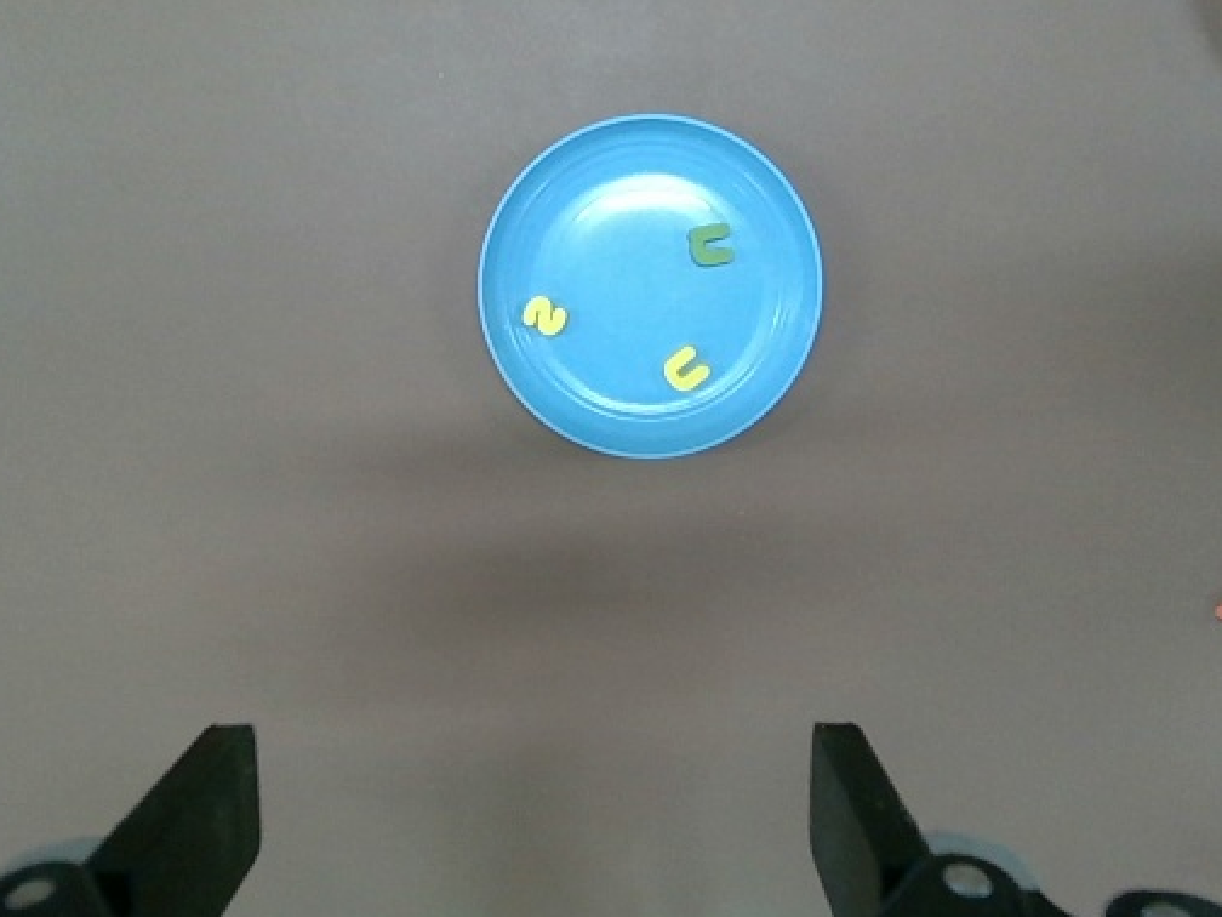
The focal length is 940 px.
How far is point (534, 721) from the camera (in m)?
0.616
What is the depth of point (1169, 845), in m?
0.633
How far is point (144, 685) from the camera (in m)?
0.611
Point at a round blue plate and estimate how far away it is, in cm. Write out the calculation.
Location: (651, 255)
Edges: (478, 286), (820, 286)
Span in pixels = 820 - 478 = 342 px
Actual span ~ 19.7 cm
Distance = focal length * actual span / span in pixels = 940 * 19.7 / 342 = 54.1 cm
